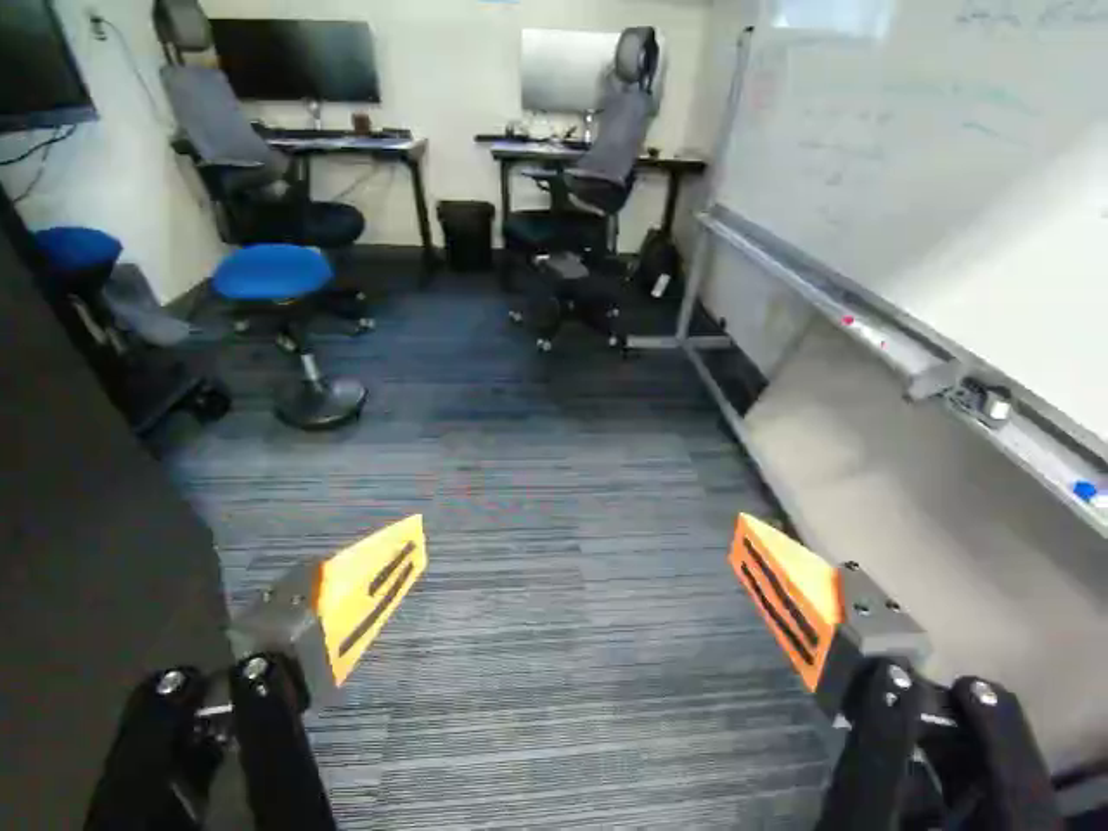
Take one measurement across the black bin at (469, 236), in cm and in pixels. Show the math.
Actual span ≈ 29.9 cm
Edge pixels: (445, 236), (490, 236)
Span in pixels = 490 - 445 = 45 px
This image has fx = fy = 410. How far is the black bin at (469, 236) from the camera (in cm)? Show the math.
Distance = focal length * actual span / span in pixels = 410 * 29.9 / 45 = 272.4 cm
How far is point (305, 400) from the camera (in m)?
1.517
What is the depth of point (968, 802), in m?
0.084
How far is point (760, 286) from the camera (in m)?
1.837
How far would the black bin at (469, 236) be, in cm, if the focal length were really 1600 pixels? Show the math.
Distance = focal length * actual span / span in pixels = 1600 * 29.9 / 45 = 1063.1 cm
